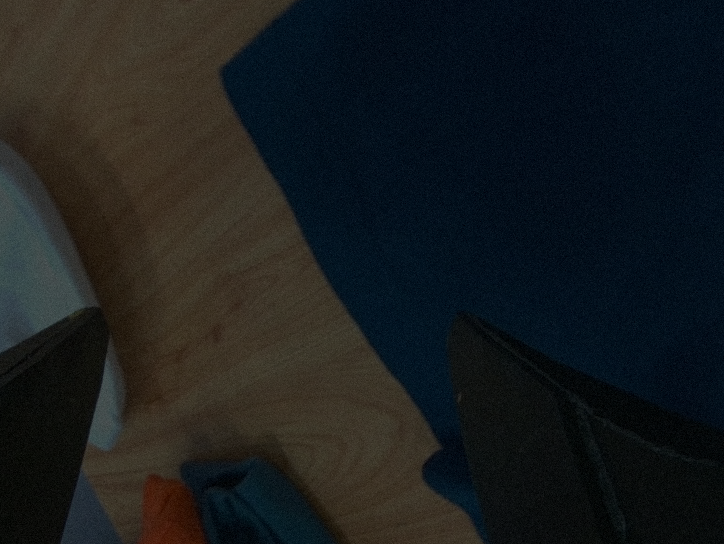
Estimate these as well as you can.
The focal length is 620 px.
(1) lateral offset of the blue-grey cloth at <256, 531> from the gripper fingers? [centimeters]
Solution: Left: 0.9cm
